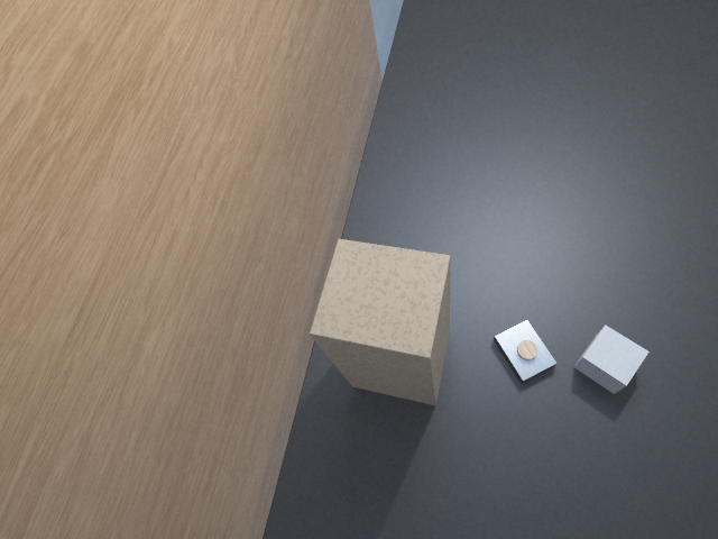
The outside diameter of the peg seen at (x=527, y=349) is 2cm.
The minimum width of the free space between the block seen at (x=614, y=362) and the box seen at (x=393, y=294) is 15cm.
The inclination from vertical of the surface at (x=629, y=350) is 90 degrees.
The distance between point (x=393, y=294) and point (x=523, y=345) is 24cm.
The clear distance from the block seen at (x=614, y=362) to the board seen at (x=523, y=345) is 2cm.
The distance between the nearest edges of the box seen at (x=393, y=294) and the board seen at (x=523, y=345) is 5cm.
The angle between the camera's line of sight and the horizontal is 63 degrees.
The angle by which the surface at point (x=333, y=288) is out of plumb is 90 degrees.
